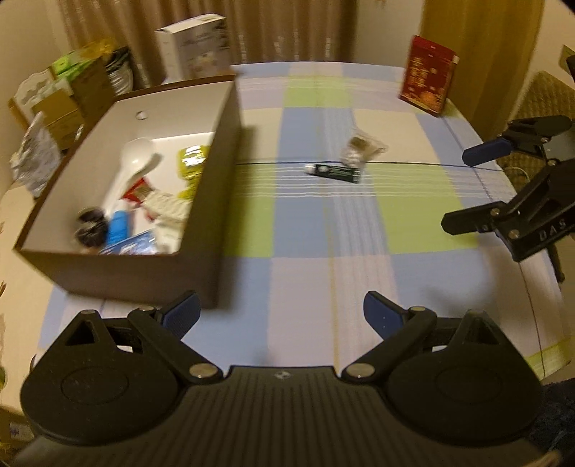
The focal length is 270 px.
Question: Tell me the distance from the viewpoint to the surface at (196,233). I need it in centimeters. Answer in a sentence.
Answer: Measured from the camera, the surface at (196,233) is 23.3 cm away.

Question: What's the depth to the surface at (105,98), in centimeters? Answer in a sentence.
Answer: The surface at (105,98) appears at a camera distance of 100.2 cm.

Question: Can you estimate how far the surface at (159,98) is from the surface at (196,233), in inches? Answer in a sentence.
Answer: The Euclidean distance from the surface at (196,233) to the surface at (159,98) measures 13.2 in.

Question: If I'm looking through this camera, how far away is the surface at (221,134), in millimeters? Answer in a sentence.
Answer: The camera is separated from the surface at (221,134) by 306 mm.

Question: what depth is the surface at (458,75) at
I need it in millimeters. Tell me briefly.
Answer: The depth of the surface at (458,75) is 638 mm.

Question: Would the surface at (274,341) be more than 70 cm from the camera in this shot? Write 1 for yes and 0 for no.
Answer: 0

